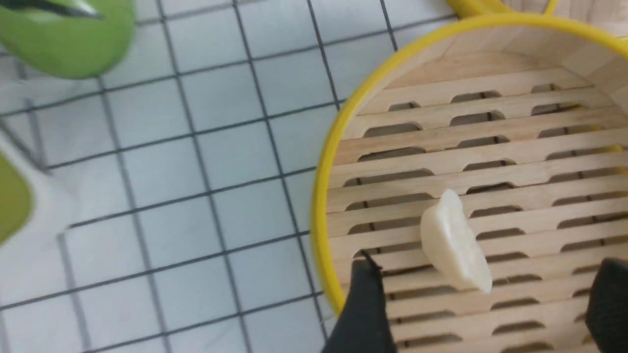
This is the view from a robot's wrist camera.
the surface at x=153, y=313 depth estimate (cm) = 27
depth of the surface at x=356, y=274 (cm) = 10
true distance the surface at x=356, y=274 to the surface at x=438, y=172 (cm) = 17
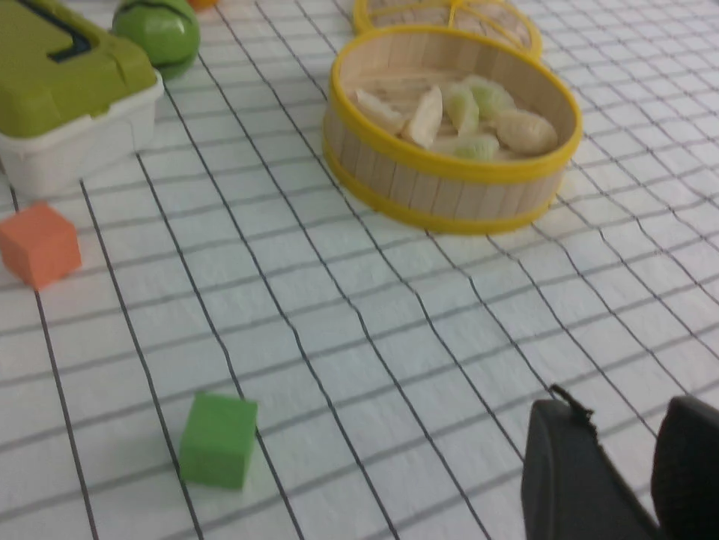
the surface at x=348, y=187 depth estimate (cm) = 57
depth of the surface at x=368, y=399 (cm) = 43
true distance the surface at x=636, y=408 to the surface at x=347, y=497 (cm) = 22
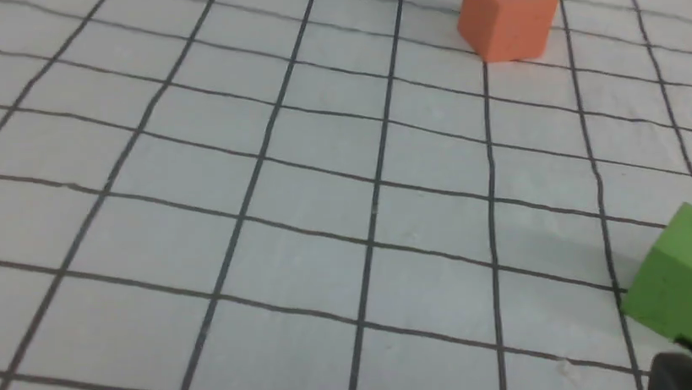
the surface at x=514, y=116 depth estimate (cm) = 37
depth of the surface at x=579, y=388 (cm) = 25
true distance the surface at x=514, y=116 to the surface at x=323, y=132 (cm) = 10
